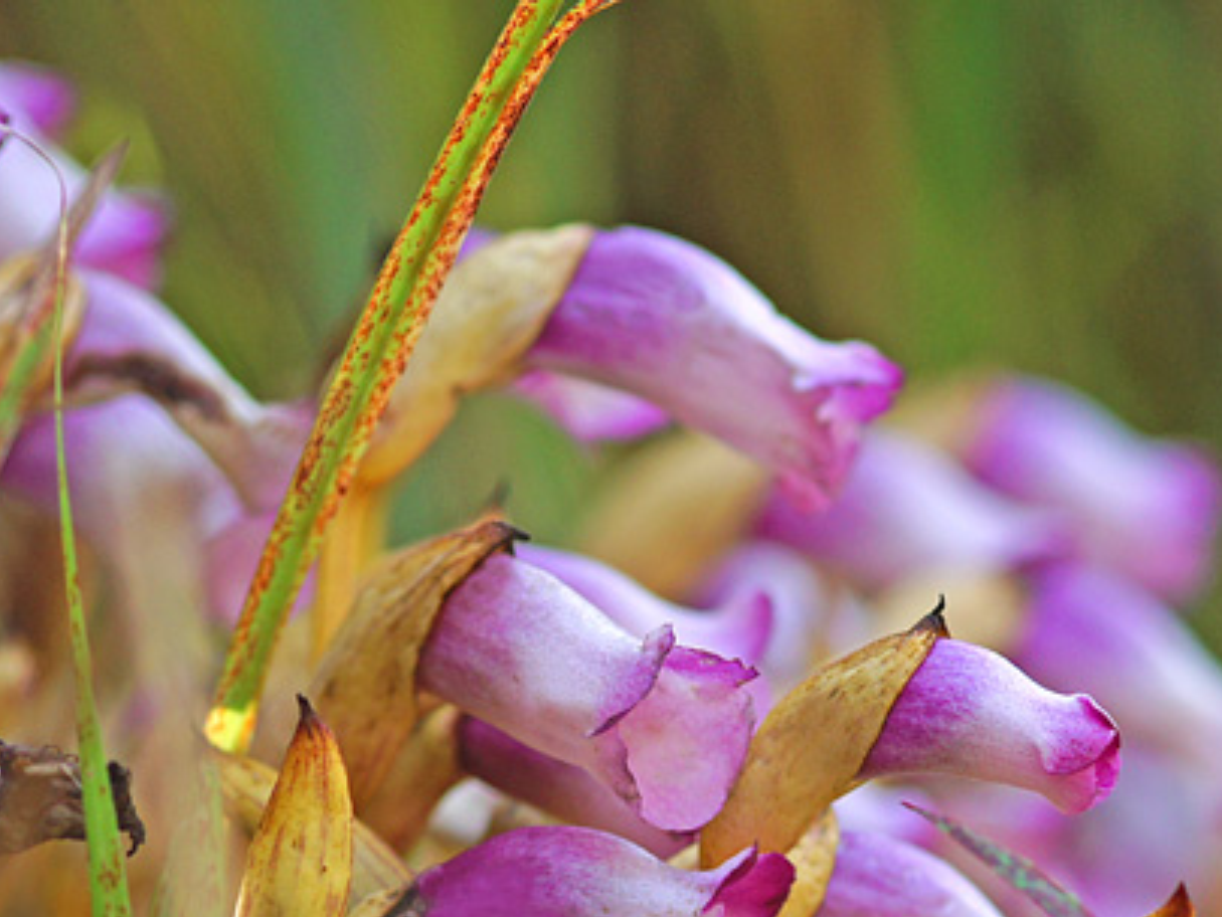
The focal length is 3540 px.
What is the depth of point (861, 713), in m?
0.212
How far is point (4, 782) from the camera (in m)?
0.207
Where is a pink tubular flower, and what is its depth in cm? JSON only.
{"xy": [604, 915], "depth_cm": 20.9}
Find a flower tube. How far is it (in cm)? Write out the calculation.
Pixel: (716, 357)
Edge pixels: (571, 282), (861, 432)
Size in pixels = sqrt((861 - 571)**2 + (432 - 282)**2) = 326 px
Actual size ~ 2.3 cm
Distance from the camera = focal length * actual size / size in pixels = 3540 * 2.3 / 326 = 25.0 cm
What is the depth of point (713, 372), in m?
0.249
